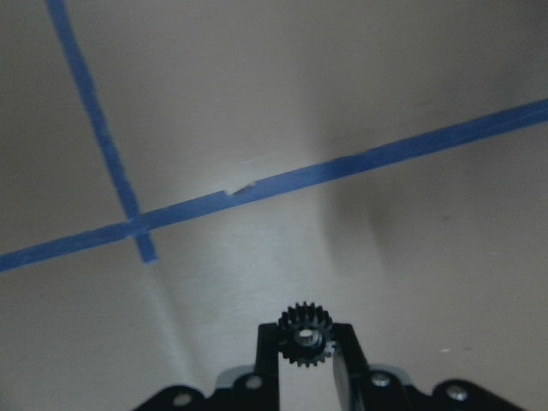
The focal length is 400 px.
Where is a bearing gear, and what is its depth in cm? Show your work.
Location: (305, 325)
Edge pixels: (302, 304), (308, 365)
Size in pixels = sqrt((308 - 302)^2 + (365 - 304)^2) = 61 px
True size: about 2.2 cm
Depth = focal length * true size / size in pixels = 400 * 2.2 / 61 = 14.4 cm
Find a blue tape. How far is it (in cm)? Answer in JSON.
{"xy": [77, 59], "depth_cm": 20.6}
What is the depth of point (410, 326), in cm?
21.2
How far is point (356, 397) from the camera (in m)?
0.116
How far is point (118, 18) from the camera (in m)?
0.199
